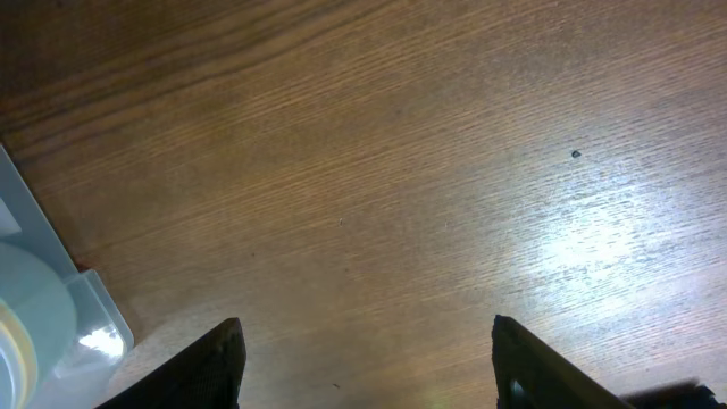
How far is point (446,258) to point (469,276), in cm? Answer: Roughly 2.1 cm in a straight line.
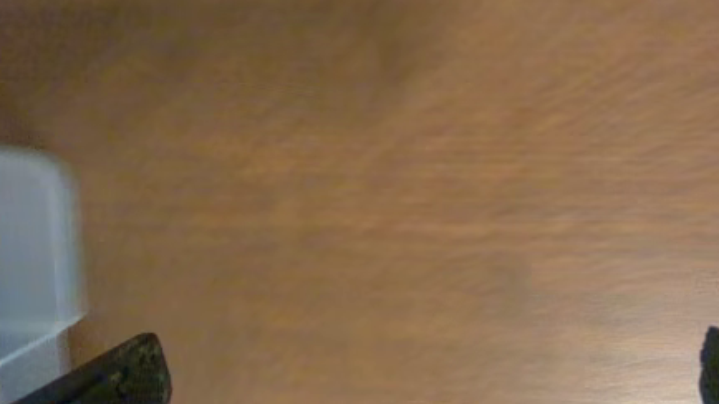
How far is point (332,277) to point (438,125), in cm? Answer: Roughly 7.4 cm in a straight line.
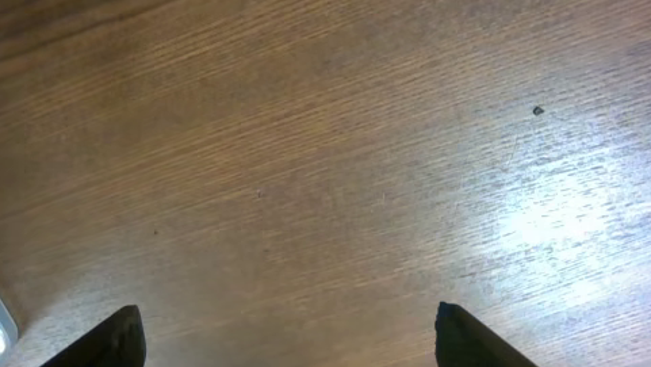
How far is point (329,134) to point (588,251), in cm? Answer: Roughly 16.0 cm in a straight line.
